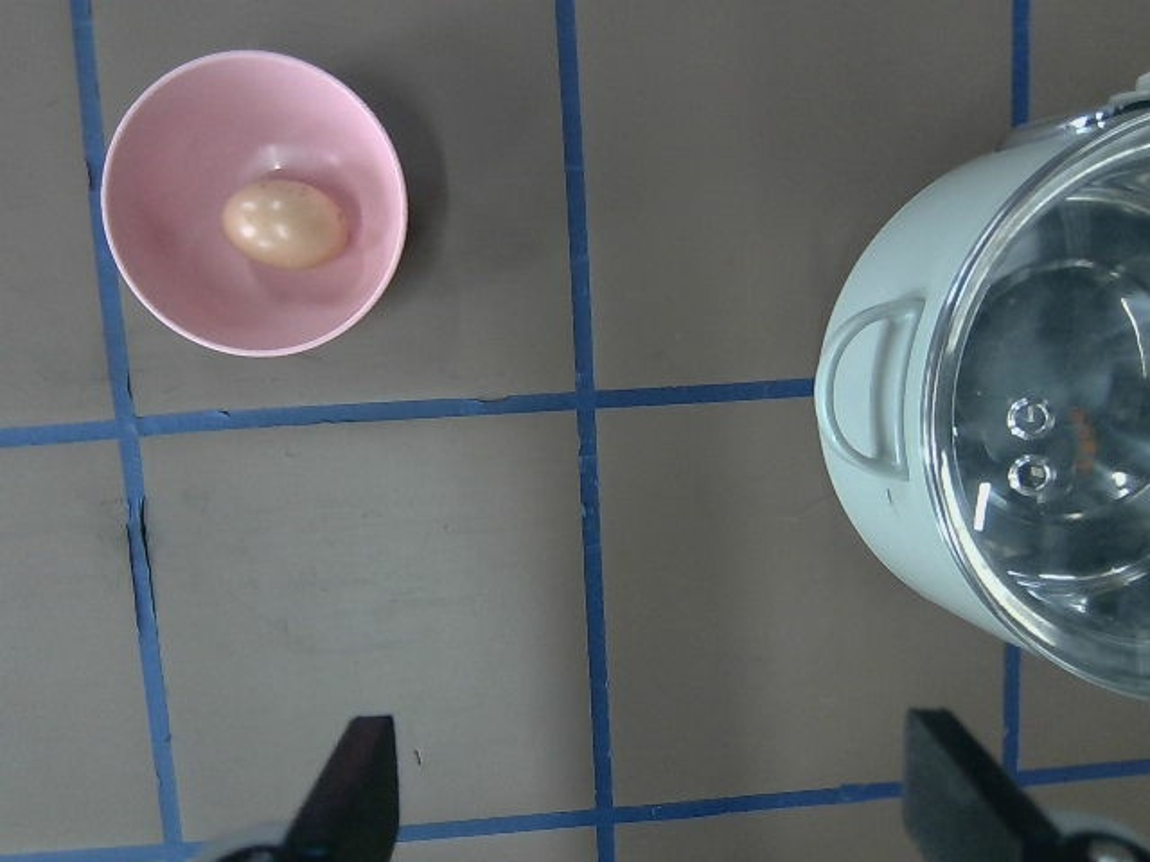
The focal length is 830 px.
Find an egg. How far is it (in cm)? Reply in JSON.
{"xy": [281, 223], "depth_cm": 40.6}
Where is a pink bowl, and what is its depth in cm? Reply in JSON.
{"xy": [238, 117], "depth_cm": 39.5}
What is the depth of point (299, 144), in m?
0.410
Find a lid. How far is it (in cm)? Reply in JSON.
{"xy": [1035, 421], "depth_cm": 42.7}
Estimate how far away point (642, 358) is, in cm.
44.4
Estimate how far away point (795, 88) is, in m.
0.434
